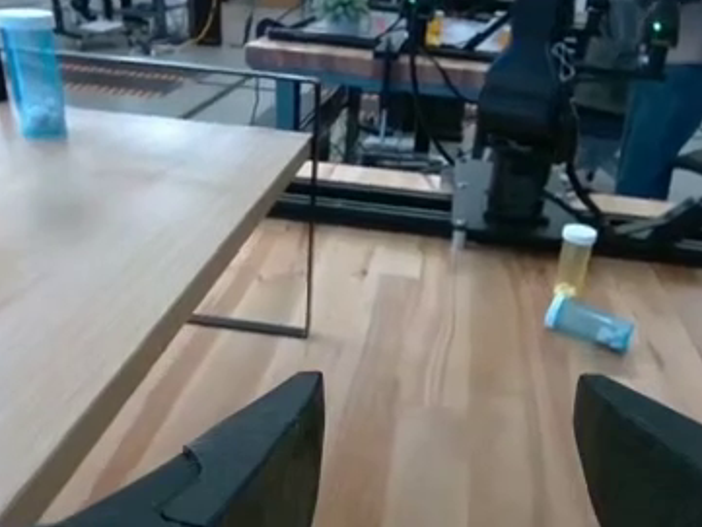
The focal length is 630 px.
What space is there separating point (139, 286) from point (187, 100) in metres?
3.901

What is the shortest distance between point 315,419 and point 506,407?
32.3 centimetres

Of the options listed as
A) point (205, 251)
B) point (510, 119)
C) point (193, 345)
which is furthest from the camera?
point (510, 119)

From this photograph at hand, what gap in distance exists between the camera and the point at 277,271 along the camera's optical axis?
0.542m

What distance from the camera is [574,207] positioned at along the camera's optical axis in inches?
24.41

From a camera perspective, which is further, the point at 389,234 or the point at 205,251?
the point at 389,234

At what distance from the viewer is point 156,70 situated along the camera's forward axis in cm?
398.4

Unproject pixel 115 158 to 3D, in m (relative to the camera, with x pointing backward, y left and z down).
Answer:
(-0.331, 0.118, -0.053)

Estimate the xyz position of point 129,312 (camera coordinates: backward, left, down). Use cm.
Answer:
(-20.4, 6.9, 1.6)

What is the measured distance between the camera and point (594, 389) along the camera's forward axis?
9.6 cm

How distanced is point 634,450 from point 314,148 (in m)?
0.336

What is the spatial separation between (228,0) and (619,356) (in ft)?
17.431

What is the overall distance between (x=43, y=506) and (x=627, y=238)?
563 mm

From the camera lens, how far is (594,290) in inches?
21.16

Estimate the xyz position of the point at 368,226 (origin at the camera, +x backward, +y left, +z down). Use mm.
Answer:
(-627, -19, -36)

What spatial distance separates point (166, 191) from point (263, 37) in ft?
4.845

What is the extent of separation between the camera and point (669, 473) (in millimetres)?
73

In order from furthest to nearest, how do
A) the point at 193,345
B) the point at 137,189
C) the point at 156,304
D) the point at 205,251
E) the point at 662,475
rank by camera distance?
the point at 193,345 > the point at 137,189 > the point at 205,251 > the point at 156,304 > the point at 662,475

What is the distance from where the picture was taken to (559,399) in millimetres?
399

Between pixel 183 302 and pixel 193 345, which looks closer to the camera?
pixel 183 302

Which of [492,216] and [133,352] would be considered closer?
[133,352]

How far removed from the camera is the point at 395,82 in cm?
152.0

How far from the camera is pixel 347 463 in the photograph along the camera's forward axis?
0.344 meters
